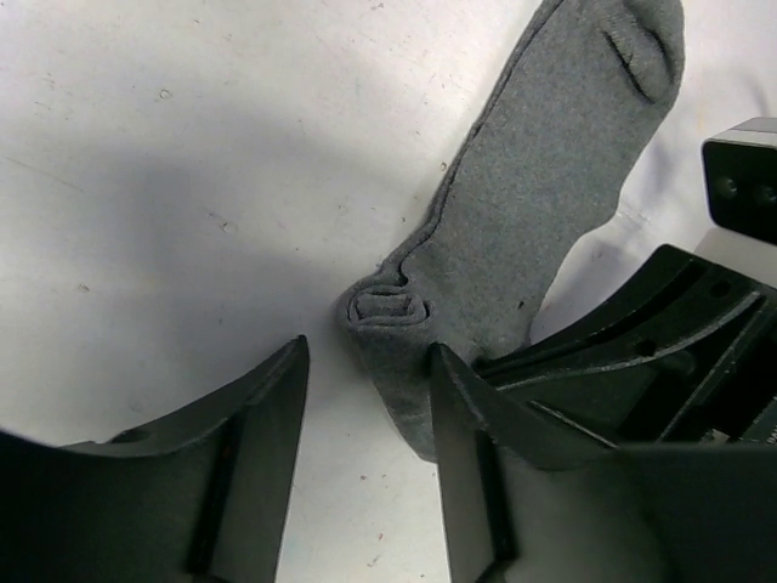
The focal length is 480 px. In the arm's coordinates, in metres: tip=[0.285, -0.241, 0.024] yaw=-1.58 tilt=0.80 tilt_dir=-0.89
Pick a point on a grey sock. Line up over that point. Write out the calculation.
Grey sock: pixel (589, 84)
Spot straight below the gripper: (356, 343)
Offset right in the picture: about 0.103 m
Offset up in the picture: about 0.079 m
Picture right, in the arm's axes = (cos(yaw), sin(yaw)) = (cos(-1.58), sin(-1.58)) = (-0.009, -1.000)
Picture up, in the arm's axes = (-sin(yaw), cos(yaw)) = (1.000, -0.009)
Move = offset right * picture right + offset up * picture up = 0.103 * (-0.009, -1.000) + 0.079 * (1.000, -0.009) = (0.078, -0.104) m
Goal = tip + move = (0.285, -0.241) + (0.078, -0.104) = (0.363, -0.345) m
Length of the move = sqrt(0.078^2 + (-0.104)^2) = 0.130 m
Lined up to begin with (within 0.02 m)? 0.130 >= 0.02, so no
